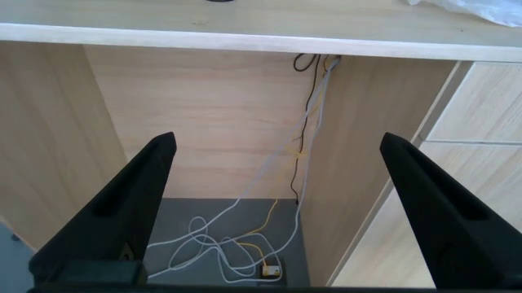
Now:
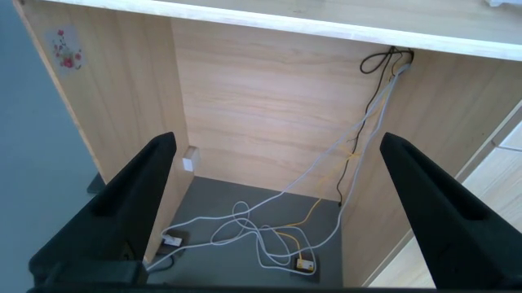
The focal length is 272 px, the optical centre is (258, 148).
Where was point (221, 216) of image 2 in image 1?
[177, 238]
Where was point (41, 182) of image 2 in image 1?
out of view
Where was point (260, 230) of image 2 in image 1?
[221, 244]
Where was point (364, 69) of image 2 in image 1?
[297, 67]
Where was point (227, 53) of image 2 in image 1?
[151, 65]
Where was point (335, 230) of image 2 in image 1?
[296, 229]
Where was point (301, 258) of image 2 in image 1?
[266, 265]
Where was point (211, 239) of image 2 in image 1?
[169, 264]
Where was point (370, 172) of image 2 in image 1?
[319, 169]
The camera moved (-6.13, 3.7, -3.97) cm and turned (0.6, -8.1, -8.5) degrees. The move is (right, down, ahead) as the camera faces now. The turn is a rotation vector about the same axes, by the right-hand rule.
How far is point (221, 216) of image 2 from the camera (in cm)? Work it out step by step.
In image 1: (177, 238)
Lens distortion: small
Corrected for the turn = (177, 238) rotated by (-0.6, 8.1, 8.5) degrees = (205, 228)
Shift in x = 205 - 221 = -16 px
Pixels from centre = 205 - 258 = -53 px
Depth = (focal length × move right - pixels from centre × move ahead) / shift = (272 × (-6.13) - (-53) × (-3.97)) / (-16) = (-1667.36 - 210.41) / (-16) = -1877.77 / (-16) = 117.4 cm
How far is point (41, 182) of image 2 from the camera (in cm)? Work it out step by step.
In image 1: out of view, so can't triangulate
Depth ≈ 123.8 cm
